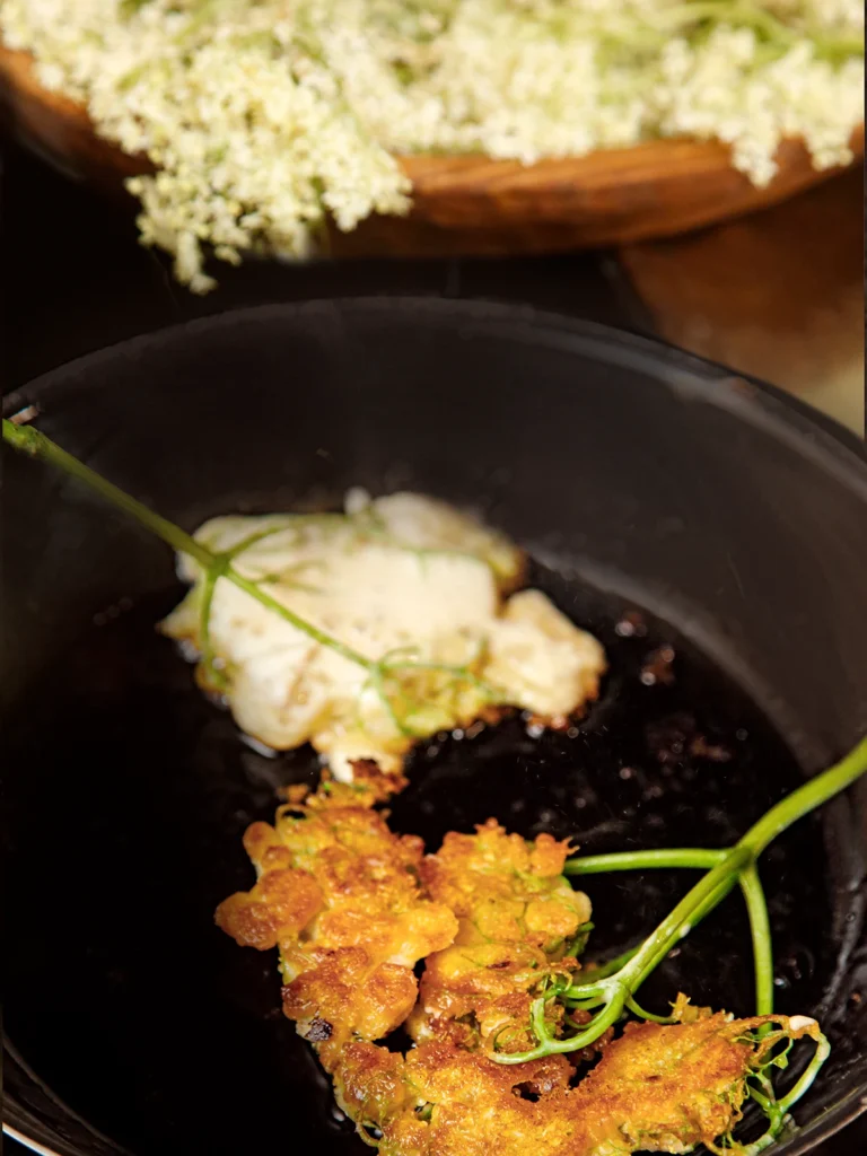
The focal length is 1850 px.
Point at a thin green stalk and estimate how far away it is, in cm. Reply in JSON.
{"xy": [644, 860], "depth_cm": 34.2}
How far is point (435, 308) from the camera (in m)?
0.391
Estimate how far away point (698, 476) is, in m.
0.395
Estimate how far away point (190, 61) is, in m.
0.393
